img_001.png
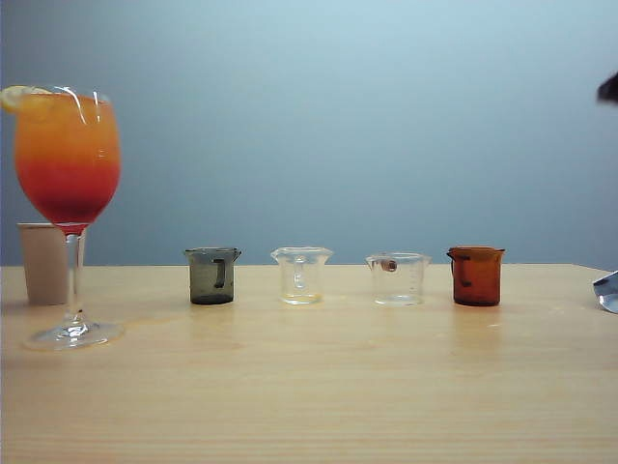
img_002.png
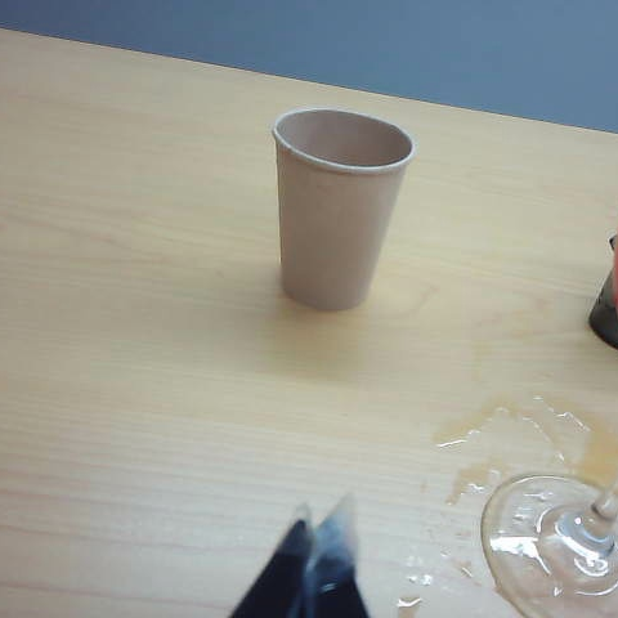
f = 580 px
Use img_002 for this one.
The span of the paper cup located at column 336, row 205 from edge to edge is 6.0 centimetres.
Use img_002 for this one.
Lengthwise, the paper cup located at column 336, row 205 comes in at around 10.9 centimetres.
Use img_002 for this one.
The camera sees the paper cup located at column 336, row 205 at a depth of 28.6 centimetres.
